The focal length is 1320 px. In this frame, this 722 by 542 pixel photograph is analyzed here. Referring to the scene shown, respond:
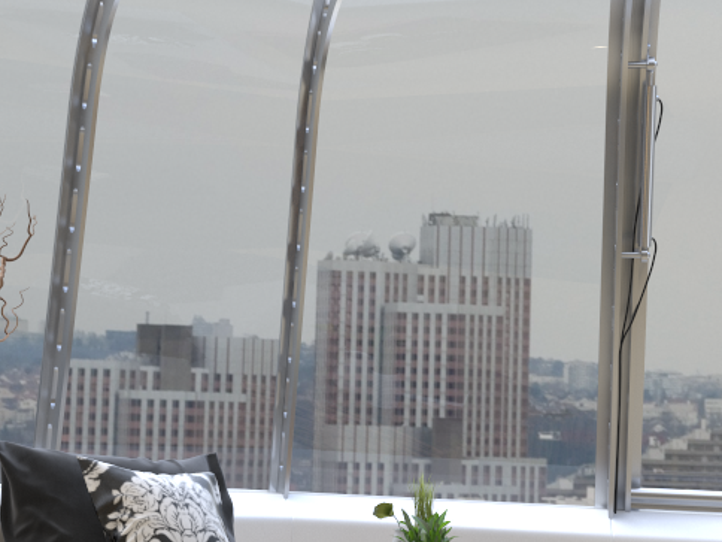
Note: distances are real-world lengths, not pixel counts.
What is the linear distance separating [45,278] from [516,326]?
2385 millimetres

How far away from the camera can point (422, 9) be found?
254 inches

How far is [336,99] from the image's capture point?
22.2 feet

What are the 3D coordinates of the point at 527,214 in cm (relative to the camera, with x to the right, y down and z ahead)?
(81, -28, 673)

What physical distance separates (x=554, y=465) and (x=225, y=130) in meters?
2.40

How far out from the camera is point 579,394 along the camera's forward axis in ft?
22.4

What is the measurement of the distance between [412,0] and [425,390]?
1972 millimetres

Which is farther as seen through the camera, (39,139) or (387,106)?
(387,106)

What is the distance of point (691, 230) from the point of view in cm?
664

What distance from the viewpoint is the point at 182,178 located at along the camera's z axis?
260 inches

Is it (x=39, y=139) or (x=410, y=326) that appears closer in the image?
(x=39, y=139)

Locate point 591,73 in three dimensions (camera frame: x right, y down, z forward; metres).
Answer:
(1.09, -0.93, 6.56)

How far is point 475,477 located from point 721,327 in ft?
4.68

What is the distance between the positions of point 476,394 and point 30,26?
289 cm

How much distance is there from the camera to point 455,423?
6958 millimetres

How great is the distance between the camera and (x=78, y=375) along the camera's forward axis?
6592 millimetres

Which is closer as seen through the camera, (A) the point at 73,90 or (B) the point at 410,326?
(A) the point at 73,90

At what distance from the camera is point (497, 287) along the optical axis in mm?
6810

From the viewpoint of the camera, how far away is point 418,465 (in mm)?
7021

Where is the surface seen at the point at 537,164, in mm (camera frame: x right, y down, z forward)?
(857, -515, 6684)

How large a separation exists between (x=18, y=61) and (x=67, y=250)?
0.93 meters
